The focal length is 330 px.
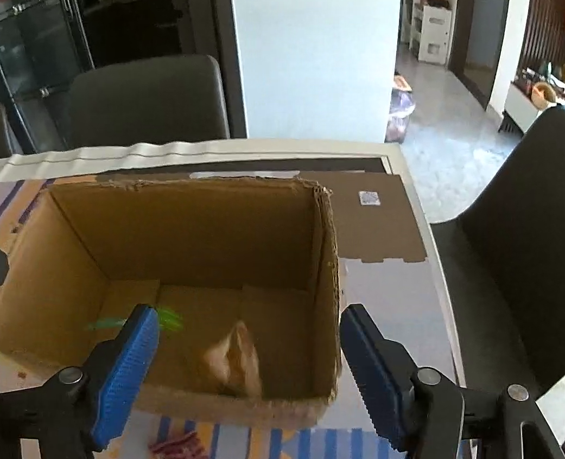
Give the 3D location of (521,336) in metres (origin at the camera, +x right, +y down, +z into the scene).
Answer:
(0.471, 0.208, 0.505)

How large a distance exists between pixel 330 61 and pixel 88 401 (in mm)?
1284

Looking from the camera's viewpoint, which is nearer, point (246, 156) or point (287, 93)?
point (246, 156)

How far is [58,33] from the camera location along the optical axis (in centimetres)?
111.2

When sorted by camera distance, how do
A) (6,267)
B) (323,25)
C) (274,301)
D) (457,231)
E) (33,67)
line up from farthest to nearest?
(33,67)
(323,25)
(457,231)
(274,301)
(6,267)

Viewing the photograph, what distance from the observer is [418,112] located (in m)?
2.13

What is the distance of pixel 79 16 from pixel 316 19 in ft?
3.40

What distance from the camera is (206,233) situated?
0.27m

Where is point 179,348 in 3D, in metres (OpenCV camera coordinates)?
(-0.097, 0.115, 0.297)

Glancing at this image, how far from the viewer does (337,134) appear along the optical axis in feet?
4.52

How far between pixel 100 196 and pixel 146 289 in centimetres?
13.0

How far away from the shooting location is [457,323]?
0.56 metres

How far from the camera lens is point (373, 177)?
47.6cm

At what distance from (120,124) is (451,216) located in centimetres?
142.3

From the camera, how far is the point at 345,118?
51.92 inches

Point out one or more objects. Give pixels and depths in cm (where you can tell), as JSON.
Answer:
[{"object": "pale sticker", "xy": [369, 198], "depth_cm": 44.5}, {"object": "tan packet", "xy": [236, 359]}]

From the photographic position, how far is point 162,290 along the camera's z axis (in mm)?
337
